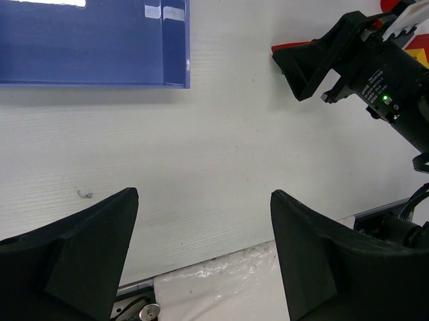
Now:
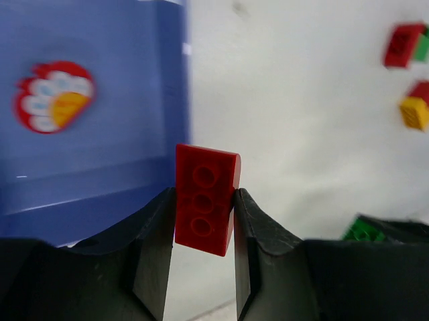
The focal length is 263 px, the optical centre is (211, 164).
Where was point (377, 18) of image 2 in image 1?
out of view
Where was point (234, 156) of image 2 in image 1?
moved
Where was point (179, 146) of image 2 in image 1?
moved
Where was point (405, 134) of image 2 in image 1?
hidden
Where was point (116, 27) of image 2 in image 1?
out of view
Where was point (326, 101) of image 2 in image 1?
hidden
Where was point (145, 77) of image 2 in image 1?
out of view
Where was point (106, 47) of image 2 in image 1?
out of view
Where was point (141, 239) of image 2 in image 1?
on the gripper
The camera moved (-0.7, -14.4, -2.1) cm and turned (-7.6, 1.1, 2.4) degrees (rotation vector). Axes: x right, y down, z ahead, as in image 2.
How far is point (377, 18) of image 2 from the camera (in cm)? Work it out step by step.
Same point in image 1: out of view, so can't triangulate
Depth by eye ≈ 36.3 cm
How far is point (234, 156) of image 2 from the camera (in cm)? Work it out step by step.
Same point in image 1: it moved, so can't triangulate
Depth by eye ≈ 12.7 cm
